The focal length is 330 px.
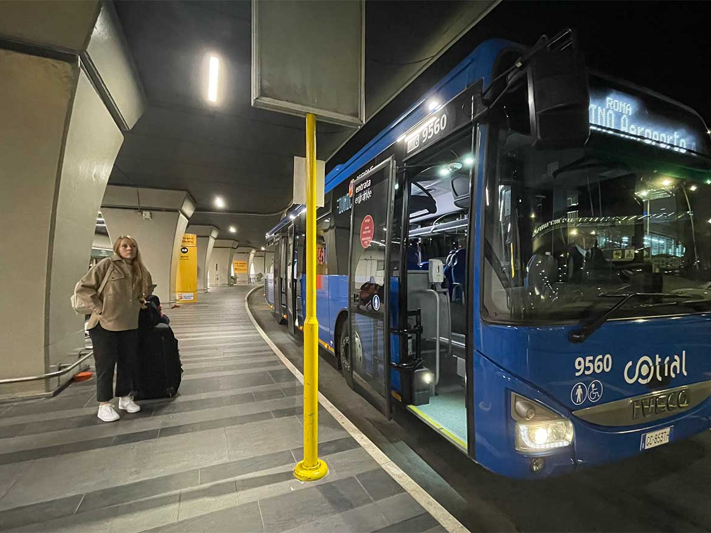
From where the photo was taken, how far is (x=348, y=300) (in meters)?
4.43

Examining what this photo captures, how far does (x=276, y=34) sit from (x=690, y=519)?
14.9 ft

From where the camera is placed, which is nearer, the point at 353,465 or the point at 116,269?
the point at 353,465

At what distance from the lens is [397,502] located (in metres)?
2.36

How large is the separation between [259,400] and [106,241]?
129 feet

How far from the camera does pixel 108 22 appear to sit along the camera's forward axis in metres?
4.59

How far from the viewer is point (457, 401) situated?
3508 mm

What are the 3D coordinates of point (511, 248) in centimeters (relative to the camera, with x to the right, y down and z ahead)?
(100, -12, 205)

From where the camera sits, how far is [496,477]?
278 cm

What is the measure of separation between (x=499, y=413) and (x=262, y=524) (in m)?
1.71

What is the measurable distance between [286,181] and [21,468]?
11268 mm

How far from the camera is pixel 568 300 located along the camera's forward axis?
2091mm

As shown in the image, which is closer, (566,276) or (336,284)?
(566,276)

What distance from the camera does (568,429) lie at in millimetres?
1991

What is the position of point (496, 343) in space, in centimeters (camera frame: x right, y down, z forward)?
(91, 49, 206)

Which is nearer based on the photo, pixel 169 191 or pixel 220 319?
pixel 220 319

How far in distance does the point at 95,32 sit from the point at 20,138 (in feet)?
5.22

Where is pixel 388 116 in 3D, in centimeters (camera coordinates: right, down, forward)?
(80, -353, 774)

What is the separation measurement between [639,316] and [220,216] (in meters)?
22.5

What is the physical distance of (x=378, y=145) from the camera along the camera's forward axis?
13.3 feet

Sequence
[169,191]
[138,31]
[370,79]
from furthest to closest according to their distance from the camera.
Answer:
[169,191], [370,79], [138,31]

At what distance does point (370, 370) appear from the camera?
3854mm

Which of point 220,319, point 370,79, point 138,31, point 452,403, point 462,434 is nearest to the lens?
point 462,434
